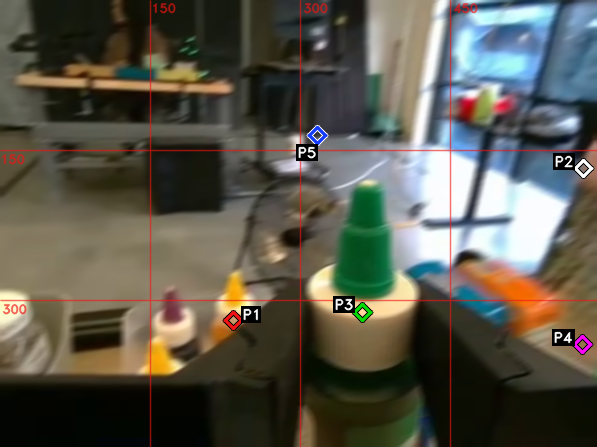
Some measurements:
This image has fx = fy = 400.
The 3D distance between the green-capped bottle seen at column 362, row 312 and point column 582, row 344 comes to 0.4 m.
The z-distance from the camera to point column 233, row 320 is 0.3 m.
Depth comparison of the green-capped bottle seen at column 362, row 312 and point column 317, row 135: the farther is point column 317, row 135.
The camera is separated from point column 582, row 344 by 0.4 m.
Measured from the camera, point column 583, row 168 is 0.4 m away.
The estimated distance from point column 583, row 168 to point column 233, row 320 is 0.4 m.
